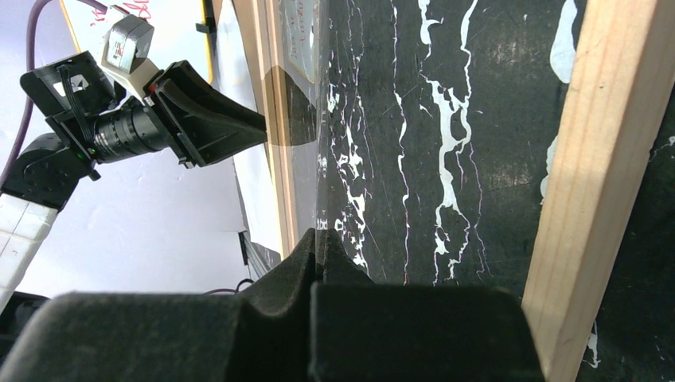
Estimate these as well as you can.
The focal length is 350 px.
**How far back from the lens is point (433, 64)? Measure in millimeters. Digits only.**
164

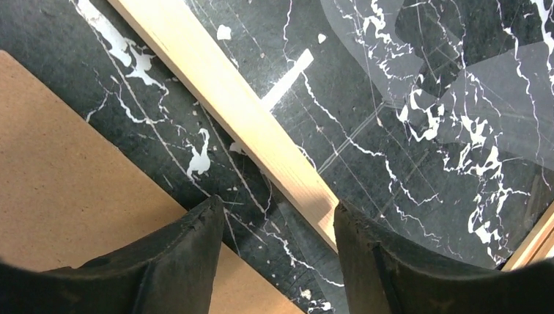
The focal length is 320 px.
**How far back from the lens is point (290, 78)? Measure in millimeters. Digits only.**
152

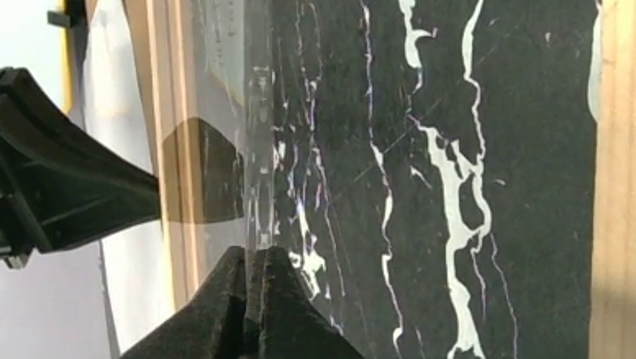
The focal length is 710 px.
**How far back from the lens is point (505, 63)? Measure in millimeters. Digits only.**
170

